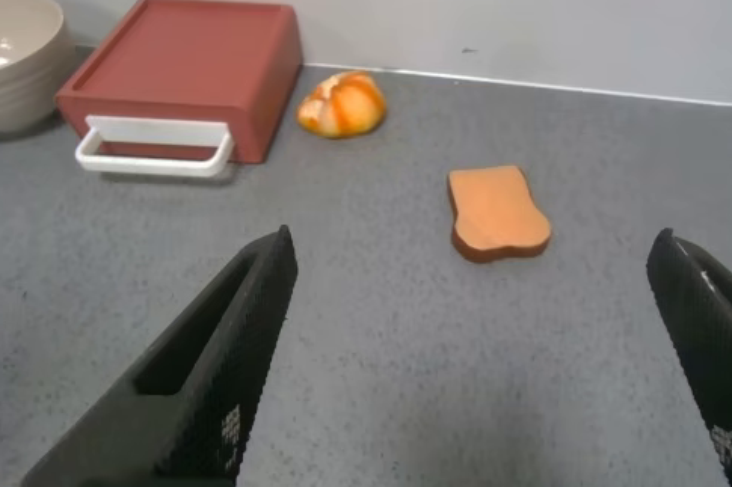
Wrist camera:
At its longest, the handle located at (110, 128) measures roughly 6.1 inches.
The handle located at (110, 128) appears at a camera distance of 20.2 inches.
